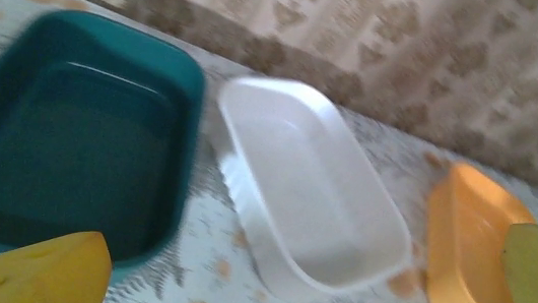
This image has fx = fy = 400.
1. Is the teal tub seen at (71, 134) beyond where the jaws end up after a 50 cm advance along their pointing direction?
no
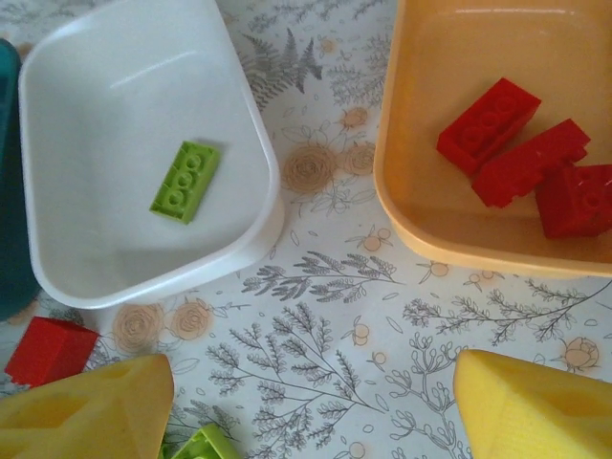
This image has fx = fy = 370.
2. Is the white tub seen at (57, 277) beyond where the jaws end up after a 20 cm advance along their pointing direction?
no
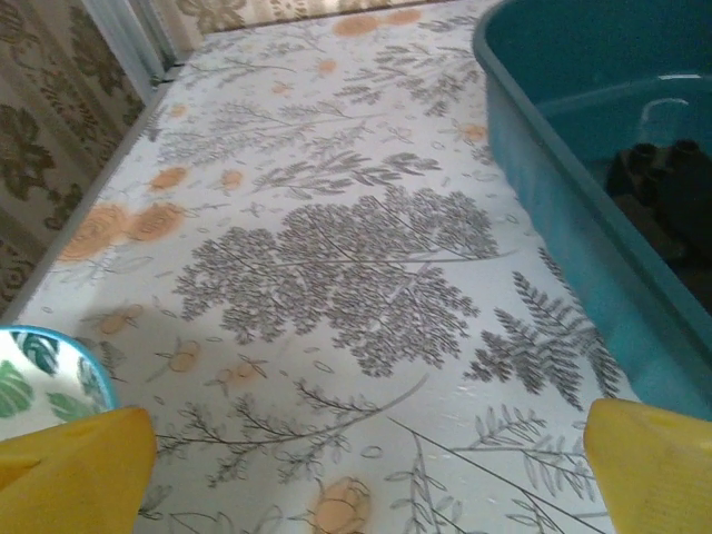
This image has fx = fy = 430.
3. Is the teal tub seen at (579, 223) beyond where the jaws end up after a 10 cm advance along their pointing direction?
no
